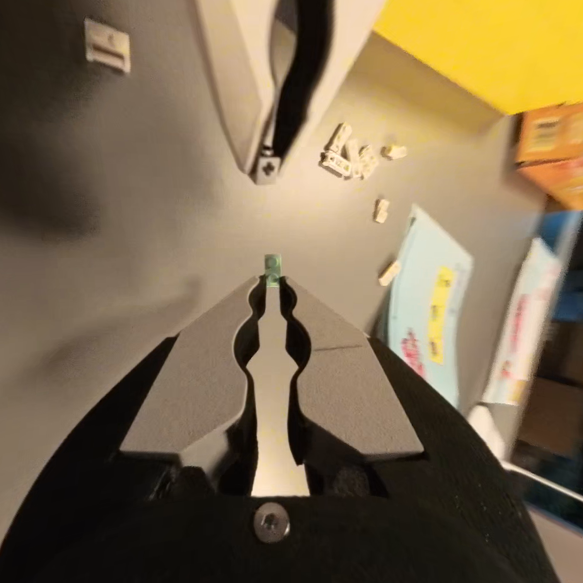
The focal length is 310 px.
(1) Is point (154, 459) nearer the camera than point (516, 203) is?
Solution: Yep.
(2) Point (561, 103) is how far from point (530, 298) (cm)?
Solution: 25.7
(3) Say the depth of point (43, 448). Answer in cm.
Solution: 12.8
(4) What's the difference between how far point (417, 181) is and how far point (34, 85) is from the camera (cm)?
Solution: 16.0
